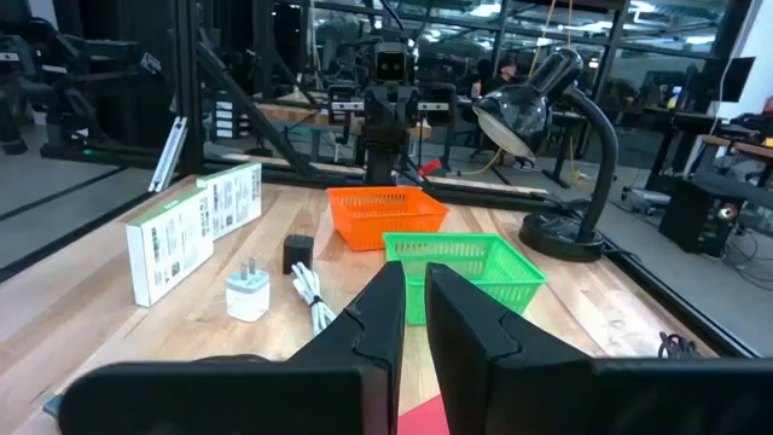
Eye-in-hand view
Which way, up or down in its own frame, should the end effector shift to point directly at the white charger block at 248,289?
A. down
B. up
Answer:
A. down
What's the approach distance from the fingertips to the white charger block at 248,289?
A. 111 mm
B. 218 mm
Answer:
B. 218 mm
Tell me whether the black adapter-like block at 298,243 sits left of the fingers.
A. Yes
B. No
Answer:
A. Yes
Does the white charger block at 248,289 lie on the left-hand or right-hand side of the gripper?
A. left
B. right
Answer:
A. left
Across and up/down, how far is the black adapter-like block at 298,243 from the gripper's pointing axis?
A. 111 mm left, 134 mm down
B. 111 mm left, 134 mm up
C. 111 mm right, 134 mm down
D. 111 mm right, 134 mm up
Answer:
A. 111 mm left, 134 mm down
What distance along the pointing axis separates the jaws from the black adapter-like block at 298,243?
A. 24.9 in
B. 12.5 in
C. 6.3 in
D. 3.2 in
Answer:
B. 12.5 in
